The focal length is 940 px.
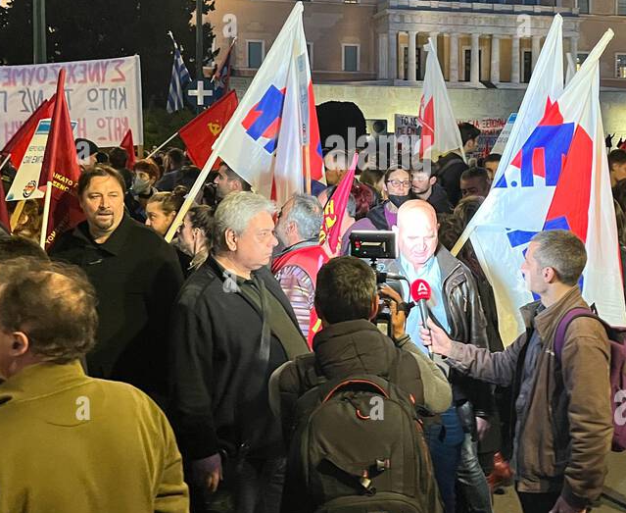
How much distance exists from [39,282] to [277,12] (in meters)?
52.9

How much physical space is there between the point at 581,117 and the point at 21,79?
8.00m

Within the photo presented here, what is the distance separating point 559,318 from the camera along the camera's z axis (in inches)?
132

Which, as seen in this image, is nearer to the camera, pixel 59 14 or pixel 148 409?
pixel 148 409

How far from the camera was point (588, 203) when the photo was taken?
15.2ft

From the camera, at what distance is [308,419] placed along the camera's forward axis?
2739mm

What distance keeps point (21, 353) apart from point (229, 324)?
1.50m

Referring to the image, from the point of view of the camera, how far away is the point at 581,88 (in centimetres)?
486

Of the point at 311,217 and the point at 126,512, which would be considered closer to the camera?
the point at 126,512

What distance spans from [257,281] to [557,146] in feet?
6.53

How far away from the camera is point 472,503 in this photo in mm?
4579

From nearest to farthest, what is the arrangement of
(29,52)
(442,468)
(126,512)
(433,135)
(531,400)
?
1. (126,512)
2. (531,400)
3. (442,468)
4. (433,135)
5. (29,52)

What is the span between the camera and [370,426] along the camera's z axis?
8.79ft

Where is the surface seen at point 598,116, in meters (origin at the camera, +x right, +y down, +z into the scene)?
(1.43, -0.70, 4.62)

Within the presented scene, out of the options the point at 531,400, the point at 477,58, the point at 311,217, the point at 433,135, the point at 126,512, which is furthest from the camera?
the point at 477,58

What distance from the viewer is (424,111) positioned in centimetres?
1070

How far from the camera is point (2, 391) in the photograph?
7.01 feet

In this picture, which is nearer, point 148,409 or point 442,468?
point 148,409

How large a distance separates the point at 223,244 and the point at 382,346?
107 centimetres

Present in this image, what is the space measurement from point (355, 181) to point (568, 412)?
15.3 feet

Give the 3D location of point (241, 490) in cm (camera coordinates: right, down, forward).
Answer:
(-27, 91, 377)

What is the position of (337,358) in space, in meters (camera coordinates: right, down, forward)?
(0.08, 0.30, 2.84)

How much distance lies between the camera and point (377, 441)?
2.66 metres
